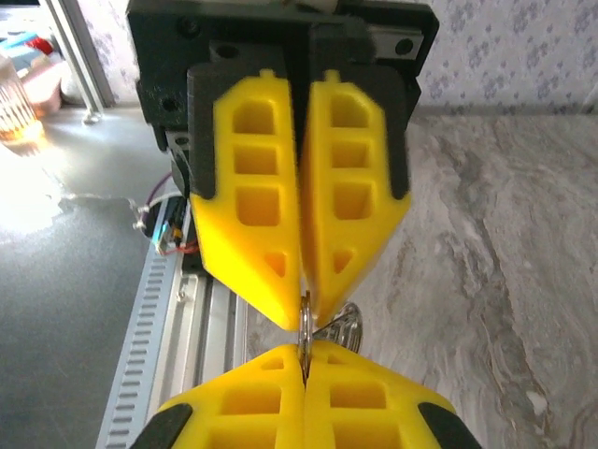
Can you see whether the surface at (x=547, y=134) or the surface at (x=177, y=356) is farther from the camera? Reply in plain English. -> Looking at the surface at (x=547, y=134) and the surface at (x=177, y=356), the one further back is the surface at (x=547, y=134).
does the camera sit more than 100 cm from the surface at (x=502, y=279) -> No.
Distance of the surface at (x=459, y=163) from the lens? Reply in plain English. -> Along the camera's viewing axis, the surface at (x=459, y=163) is 61.3 cm out.
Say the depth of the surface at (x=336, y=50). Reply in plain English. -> The surface at (x=336, y=50) is at a depth of 10.4 cm.
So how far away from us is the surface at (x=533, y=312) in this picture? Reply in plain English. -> The z-distance from the camera to the surface at (x=533, y=312) is 42.5 cm.
